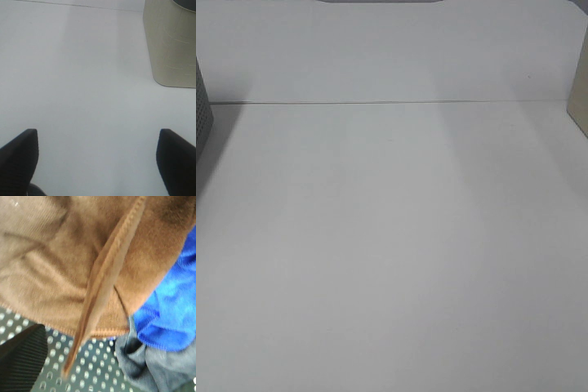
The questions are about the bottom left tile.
The lateral shift required before the jaws line up with the brown towel at x=59, y=257 is 59 mm left.
In the wrist camera image, the vertical offset of the brown towel at x=59, y=257 from the gripper's pointing line is 32 mm up.
To be level with the brown towel at x=59, y=257, the gripper must still advance 74 mm.
